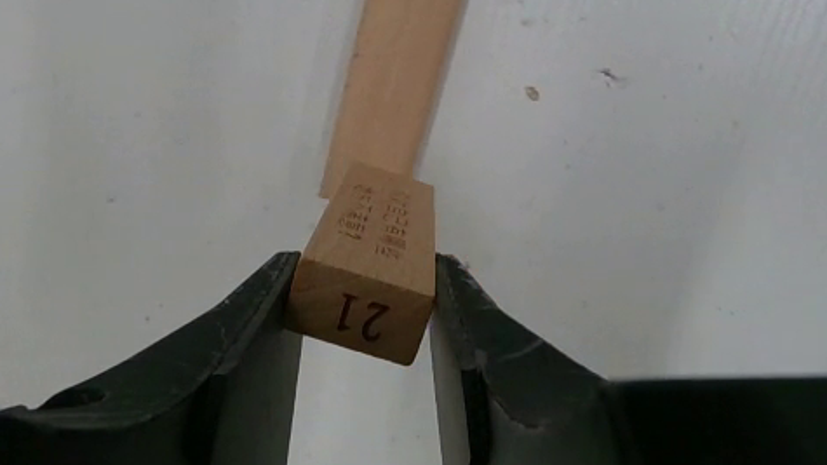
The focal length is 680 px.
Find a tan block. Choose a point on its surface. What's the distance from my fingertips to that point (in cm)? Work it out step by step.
Where the fingertips would meet: at (362, 268), depth: about 14.9 cm
Tan block: at (363, 284), depth: about 11.7 cm
Ahead = object depth - fingertip depth = 11.7 - 14.9 = -3.2 cm
Right of the fingertips: about 0.1 cm
Down from the fingertips: about -0.1 cm
Distance = sqrt(ahead^2 + right^2 + down^2) = sqrt((-3.2)^2 + 0.1^2 + (-0.1)^2) = 3.2 cm
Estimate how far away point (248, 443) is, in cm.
10.0
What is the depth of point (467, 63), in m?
0.240
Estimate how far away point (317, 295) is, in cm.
11.8
